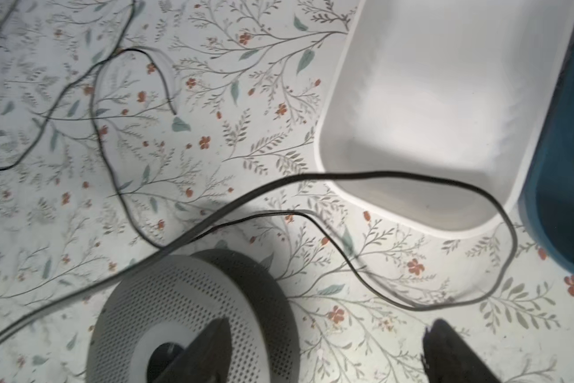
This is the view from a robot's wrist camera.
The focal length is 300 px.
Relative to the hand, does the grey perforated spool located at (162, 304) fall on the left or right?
Left.
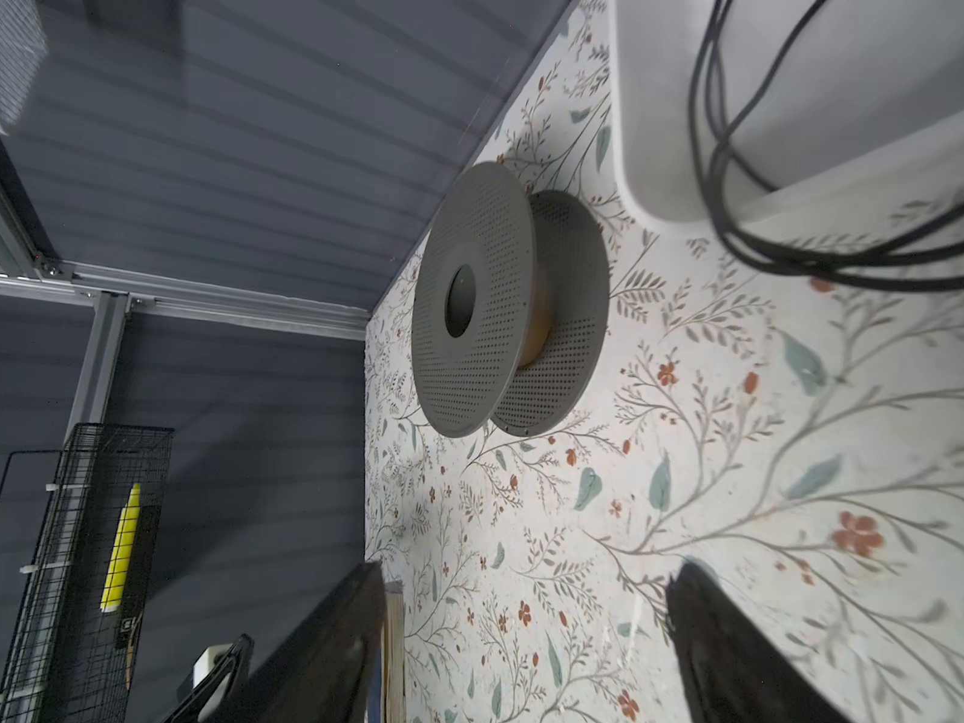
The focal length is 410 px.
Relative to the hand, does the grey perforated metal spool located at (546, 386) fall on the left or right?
Right.
